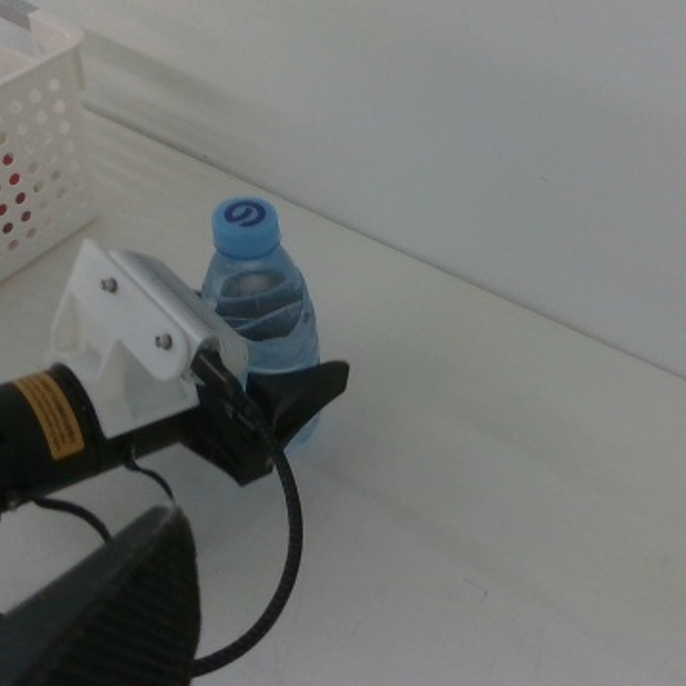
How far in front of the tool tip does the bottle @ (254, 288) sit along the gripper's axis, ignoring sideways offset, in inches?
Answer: 12 in
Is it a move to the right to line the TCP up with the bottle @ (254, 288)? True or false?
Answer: false
